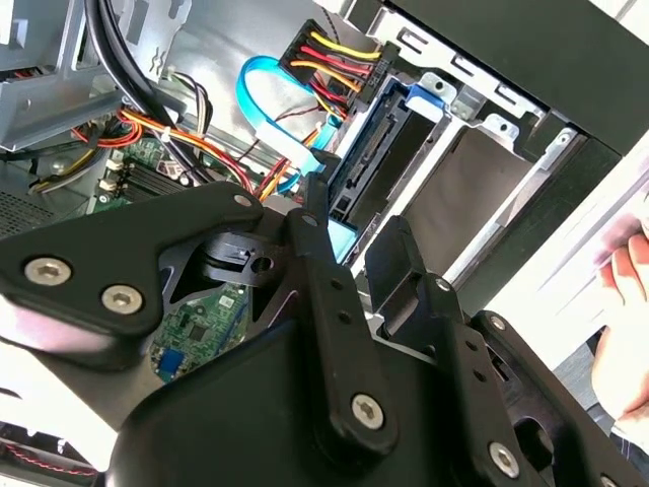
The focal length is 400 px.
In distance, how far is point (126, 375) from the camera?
66mm

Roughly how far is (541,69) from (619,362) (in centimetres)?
43.0

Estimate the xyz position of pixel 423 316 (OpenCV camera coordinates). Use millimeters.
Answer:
(27, 21, 110)

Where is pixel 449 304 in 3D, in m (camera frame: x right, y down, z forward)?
(0.035, 0.018, 0.112)

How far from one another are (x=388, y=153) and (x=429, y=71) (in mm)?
41

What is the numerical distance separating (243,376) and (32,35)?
0.956 ft

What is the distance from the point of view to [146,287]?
0.070 meters

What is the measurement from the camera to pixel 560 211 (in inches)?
7.13

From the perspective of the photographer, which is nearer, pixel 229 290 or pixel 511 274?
pixel 511 274

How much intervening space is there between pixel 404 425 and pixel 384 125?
144 mm

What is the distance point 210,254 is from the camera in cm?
10.5

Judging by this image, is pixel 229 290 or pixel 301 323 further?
pixel 229 290

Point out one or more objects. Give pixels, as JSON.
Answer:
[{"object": "flat blue data cable", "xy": [246, 98]}]

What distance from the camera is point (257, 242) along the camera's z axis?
0.107m

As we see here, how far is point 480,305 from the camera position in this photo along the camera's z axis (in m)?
0.206

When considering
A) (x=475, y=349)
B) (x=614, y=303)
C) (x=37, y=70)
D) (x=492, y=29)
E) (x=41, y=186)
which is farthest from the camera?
(x=614, y=303)

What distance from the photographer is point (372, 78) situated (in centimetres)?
15.1

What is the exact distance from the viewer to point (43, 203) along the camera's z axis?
330 millimetres
